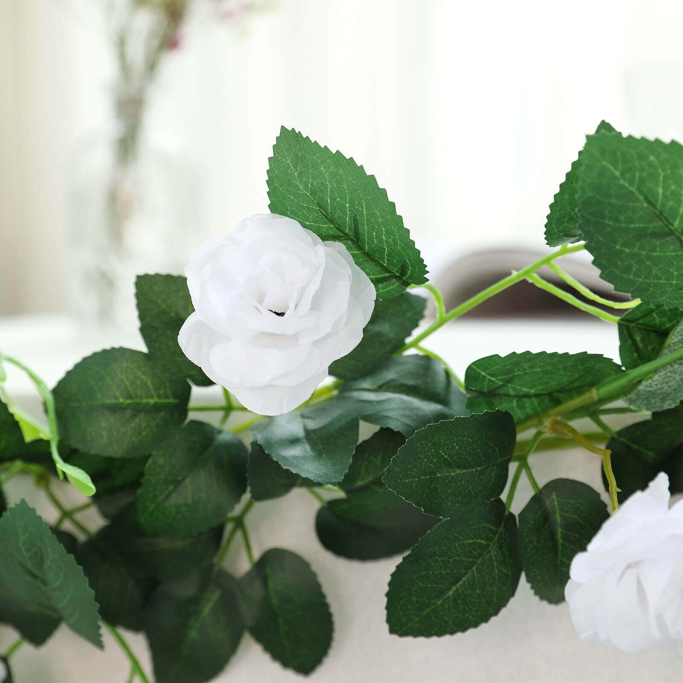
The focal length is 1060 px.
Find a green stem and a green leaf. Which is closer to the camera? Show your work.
Green stem: at (490, 292), depth ~ 28.6 cm
Green leaf: at (343, 210), depth ~ 25.8 cm
Depths: 25.8 < 28.6
Closer: green leaf
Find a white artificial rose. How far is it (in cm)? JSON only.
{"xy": [272, 310], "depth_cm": 25.5}
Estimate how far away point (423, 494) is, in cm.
26.0
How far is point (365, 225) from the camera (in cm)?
26.0
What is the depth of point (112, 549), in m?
0.339
